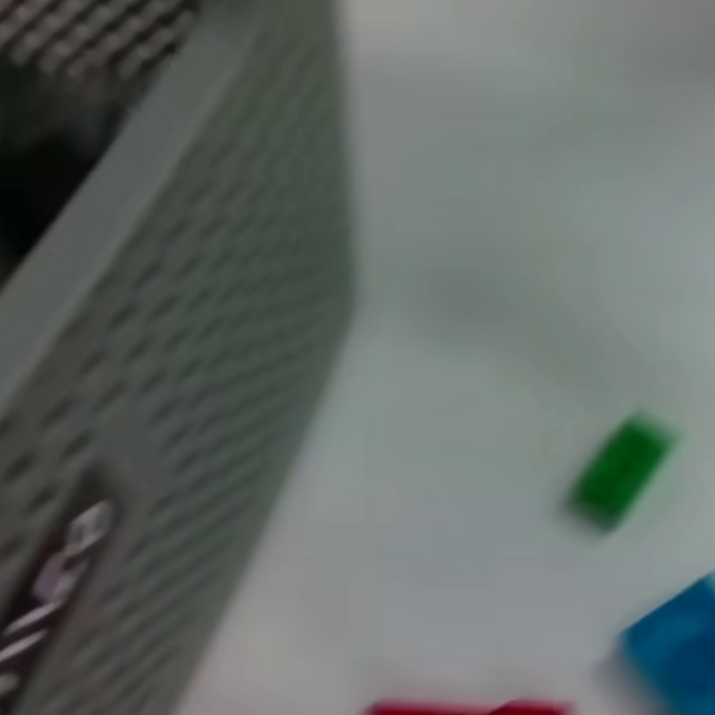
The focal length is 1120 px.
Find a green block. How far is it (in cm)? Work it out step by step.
Pixel: (618, 473)
Edge pixels: (588, 517), (652, 423)
Size in the image = √((652 - 588)² + (517 - 423)²) = 114 px
True size ≈ 3.3 cm
Depth = focal length × true size / size in the image = 1120 × 3.3 / 114 = 32.4 cm
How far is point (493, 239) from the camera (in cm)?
36.9
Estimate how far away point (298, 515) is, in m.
0.309
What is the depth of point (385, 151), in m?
0.389
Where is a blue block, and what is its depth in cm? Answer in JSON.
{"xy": [697, 651], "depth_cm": 28.7}
